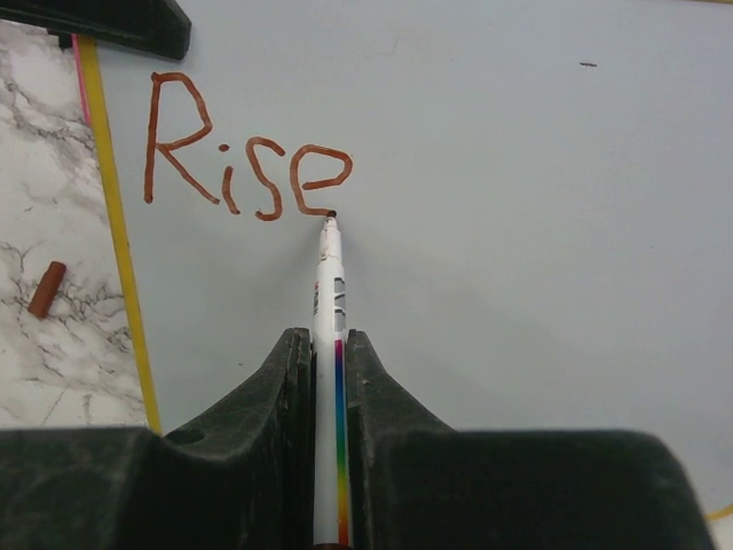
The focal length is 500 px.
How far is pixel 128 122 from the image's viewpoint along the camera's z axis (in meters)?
0.18

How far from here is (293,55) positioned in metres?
0.17

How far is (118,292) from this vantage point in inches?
13.90

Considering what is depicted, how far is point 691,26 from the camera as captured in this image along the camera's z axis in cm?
16.8

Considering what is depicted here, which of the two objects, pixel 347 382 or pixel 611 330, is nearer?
pixel 347 382

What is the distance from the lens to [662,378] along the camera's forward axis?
24.6cm

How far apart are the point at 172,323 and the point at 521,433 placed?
0.21 m

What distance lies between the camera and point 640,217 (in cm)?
20.2

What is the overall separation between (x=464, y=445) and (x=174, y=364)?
0.751ft

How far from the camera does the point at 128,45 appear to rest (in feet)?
0.52

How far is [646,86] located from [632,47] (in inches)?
0.59

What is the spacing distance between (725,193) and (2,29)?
0.56m

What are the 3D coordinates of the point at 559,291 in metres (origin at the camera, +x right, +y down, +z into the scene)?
(0.084, 0.007, 0.219)

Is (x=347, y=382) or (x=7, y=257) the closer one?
(x=347, y=382)

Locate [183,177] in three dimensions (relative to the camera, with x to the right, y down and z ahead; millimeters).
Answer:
(-71, -38, 191)

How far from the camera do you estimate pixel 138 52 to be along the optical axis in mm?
167

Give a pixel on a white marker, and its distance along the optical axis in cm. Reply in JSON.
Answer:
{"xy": [326, 292], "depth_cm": 15.5}
